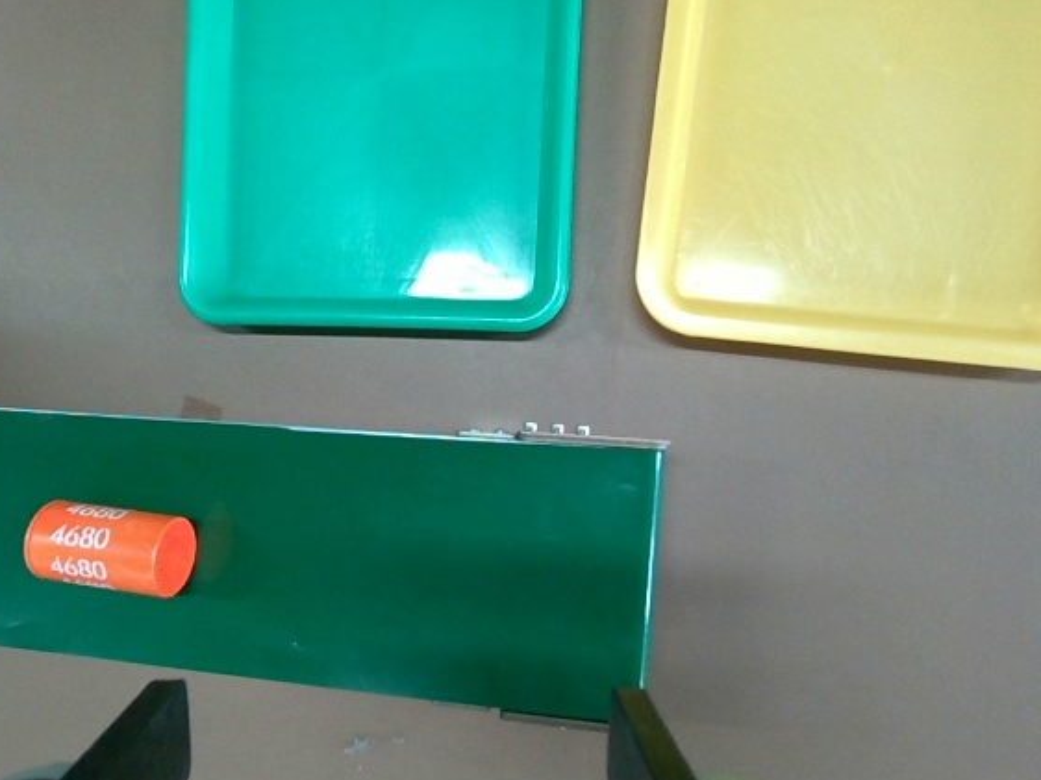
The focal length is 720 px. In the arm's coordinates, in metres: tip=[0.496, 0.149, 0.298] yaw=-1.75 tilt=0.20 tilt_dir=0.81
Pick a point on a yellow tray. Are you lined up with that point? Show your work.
Yellow tray: pixel (845, 178)
Going straight down, the gripper lands at: (502, 546)
Gap right in the picture ≈ 0.202 m
Gap up in the picture ≈ 0.209 m
Picture right, in the arm's axes = (cos(yaw), sin(yaw)) = (cos(-1.75), sin(-1.75)) = (-0.178, -0.984)
Picture up, in the arm's axes = (-sin(yaw), cos(yaw)) = (0.984, -0.178)
Move = gap right × picture right + gap up × picture up = 0.202 × (-0.178, -0.984) + 0.209 × (0.984, -0.178) = (0.170, -0.236) m
Target = tip + move = (0.496, 0.149) + (0.170, -0.236) = (0.666, -0.087) m
Length of the move = √(0.170² + (-0.236)²) = 0.291 m
Lined up (within 0.02 m)? 0.291 ≥ 0.02, so no
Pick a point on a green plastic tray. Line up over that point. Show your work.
Green plastic tray: pixel (380, 139)
Going straight down, the gripper lands at: (502, 546)
Gap right in the picture ≈ -0.082 m
Gap up in the picture ≈ 0.256 m
Picture right, in the arm's axes = (cos(yaw), sin(yaw)) = (cos(-1.75), sin(-1.75)) = (-0.178, -0.984)
Picture up, in the arm's axes = (-sin(yaw), cos(yaw)) = (0.984, -0.178)
Move = gap right × picture right + gap up × picture up = -0.082 × (-0.178, -0.984) + 0.256 × (0.984, -0.178) = (0.267, 0.035) m
Target = tip + move = (0.496, 0.149) + (0.267, 0.035) = (0.763, 0.184) m
Length of the move = √(0.267² + 0.035²) = 0.269 m
Lined up before the move (within 0.02 m)? 0.269 ≥ 0.02, so no
